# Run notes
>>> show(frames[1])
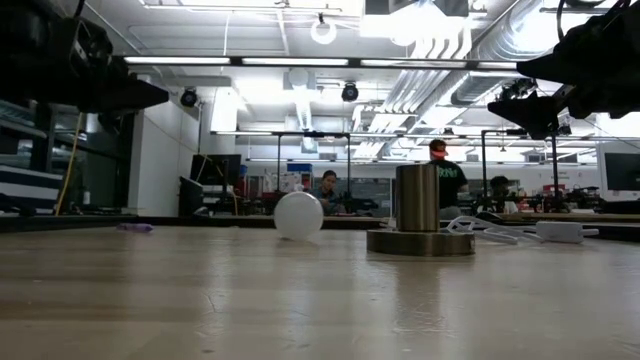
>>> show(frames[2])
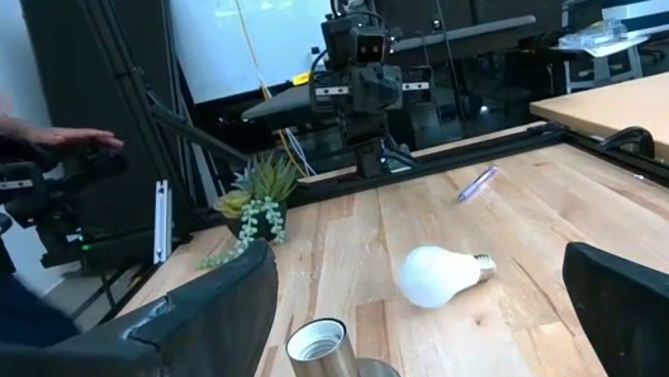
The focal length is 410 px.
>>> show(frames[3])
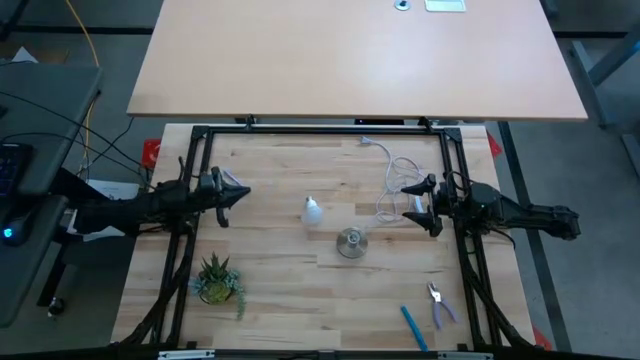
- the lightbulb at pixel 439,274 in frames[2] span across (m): 0.048
